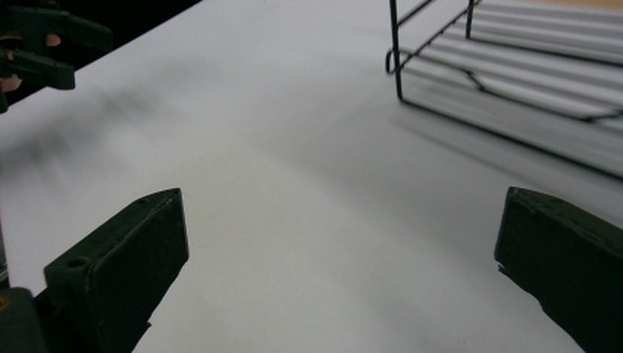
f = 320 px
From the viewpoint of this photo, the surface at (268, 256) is 20.7 centimetres away.
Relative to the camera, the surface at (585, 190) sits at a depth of 18.4 centimetres.
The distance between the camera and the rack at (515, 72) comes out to 26.0 centimetres.
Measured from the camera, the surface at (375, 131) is 25.6 centimetres away.
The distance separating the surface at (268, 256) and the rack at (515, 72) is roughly 24.5 centimetres.
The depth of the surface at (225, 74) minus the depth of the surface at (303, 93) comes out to 6.5 centimetres.
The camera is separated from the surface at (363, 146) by 24.9 centimetres.
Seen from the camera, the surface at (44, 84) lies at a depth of 27.9 centimetres.
